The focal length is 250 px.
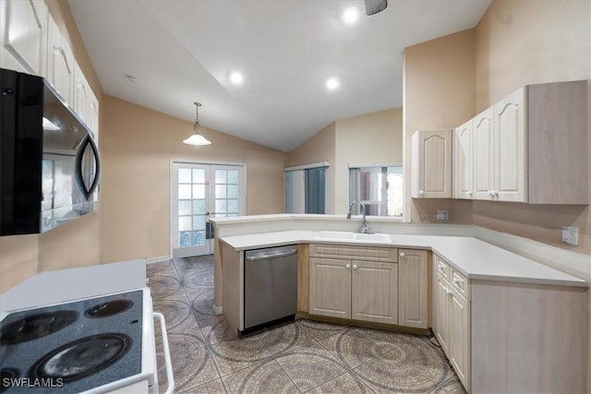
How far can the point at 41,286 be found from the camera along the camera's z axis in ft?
4.44

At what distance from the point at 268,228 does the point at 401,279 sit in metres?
1.51

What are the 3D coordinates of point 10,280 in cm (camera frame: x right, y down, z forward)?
(-142, 41, 124)

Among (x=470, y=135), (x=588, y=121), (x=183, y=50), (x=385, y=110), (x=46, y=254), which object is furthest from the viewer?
(x=385, y=110)

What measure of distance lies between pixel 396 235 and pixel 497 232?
2.85ft

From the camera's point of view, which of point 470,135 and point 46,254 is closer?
point 46,254

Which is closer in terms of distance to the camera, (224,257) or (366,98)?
(224,257)

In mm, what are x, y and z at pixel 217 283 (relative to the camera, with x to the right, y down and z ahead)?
(-863, 960, 2770)

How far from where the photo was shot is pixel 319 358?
2033mm

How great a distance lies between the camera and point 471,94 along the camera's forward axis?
2.65m

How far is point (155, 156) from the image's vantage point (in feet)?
15.4

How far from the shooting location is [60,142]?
731 mm

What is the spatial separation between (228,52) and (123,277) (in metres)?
2.28

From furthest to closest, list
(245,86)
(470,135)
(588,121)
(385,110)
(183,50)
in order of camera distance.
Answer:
(385,110) → (245,86) → (183,50) → (470,135) → (588,121)

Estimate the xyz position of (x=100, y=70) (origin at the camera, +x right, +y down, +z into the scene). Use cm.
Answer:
(-262, -170, 336)

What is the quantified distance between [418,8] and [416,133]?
1.08 m

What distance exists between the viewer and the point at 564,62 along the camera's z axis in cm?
158

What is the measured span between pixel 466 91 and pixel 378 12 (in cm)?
141

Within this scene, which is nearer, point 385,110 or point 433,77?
point 433,77

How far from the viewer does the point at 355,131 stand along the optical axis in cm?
450

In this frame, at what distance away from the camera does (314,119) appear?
453cm

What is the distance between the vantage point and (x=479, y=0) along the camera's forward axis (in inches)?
88.3

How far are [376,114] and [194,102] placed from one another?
304cm
